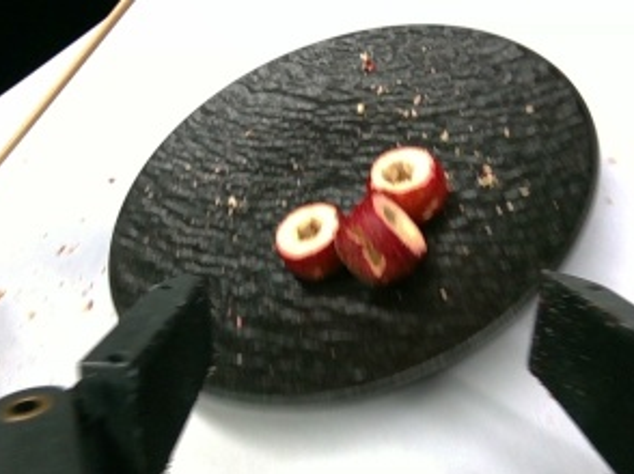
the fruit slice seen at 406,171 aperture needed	1.2in
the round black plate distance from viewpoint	9.4in
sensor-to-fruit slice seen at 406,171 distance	7.0in
